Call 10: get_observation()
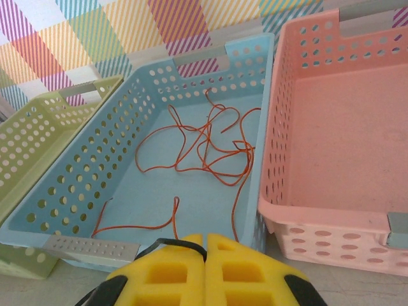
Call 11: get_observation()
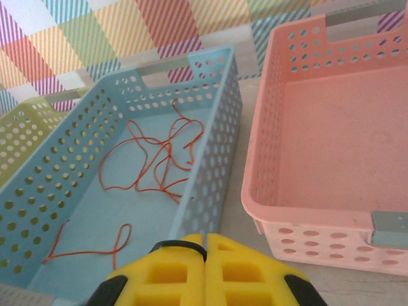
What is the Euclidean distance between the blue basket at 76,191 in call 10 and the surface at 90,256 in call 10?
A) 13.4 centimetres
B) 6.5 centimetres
A
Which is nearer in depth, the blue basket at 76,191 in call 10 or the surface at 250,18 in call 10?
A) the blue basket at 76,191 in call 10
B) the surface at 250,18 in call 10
A
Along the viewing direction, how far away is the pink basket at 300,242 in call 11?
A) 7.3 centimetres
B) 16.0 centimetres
B
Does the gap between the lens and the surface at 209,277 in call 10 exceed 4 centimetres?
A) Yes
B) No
A
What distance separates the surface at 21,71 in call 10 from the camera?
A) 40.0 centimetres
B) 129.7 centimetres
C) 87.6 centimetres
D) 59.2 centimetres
D
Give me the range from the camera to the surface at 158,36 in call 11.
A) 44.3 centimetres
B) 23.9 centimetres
A
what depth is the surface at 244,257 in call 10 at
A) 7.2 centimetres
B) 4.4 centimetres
A
